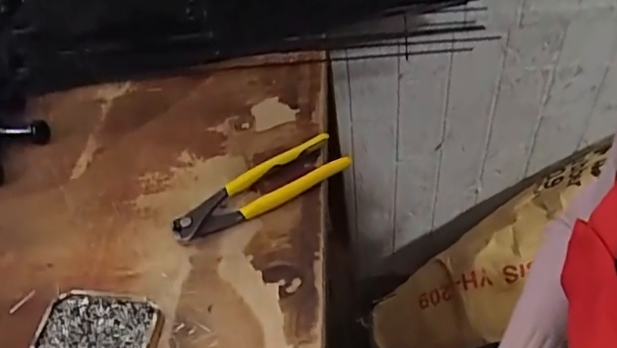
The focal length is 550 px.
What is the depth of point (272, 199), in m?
0.483
